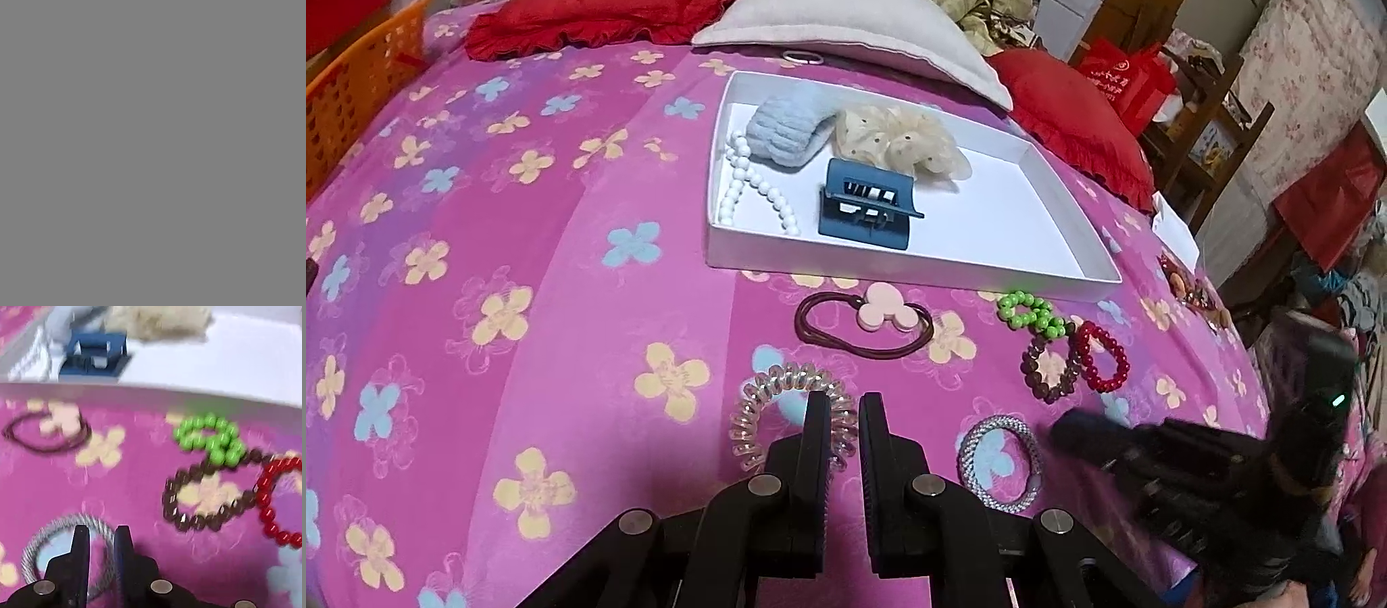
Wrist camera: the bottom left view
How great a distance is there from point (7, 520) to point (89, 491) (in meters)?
0.061

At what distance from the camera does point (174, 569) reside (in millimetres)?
140

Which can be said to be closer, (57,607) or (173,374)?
(57,607)

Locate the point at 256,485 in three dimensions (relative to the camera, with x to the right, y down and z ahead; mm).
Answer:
(66, 17, 160)

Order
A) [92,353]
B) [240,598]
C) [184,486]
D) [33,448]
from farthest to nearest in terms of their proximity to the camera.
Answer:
1. [92,353]
2. [33,448]
3. [184,486]
4. [240,598]

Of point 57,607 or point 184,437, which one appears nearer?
point 57,607

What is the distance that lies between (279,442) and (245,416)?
0.033 meters

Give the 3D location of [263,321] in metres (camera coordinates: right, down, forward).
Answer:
(0.152, -0.171, 0.299)

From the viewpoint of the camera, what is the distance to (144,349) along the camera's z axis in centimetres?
26.8

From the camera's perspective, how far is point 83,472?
0.603 feet

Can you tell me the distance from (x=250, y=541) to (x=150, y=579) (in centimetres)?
8.3

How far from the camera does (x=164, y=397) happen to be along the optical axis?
0.635 feet

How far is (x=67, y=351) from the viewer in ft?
0.781

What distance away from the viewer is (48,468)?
189 millimetres

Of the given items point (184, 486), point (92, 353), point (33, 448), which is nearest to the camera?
point (184, 486)

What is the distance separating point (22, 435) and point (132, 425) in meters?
0.095

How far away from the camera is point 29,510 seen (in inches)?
6.64

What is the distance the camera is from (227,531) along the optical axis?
0.151 metres

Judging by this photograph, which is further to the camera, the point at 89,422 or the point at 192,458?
the point at 89,422

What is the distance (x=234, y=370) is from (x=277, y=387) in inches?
1.73

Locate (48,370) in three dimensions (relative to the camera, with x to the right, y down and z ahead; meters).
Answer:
(-0.106, -0.094, 0.264)

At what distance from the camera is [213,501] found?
164 millimetres
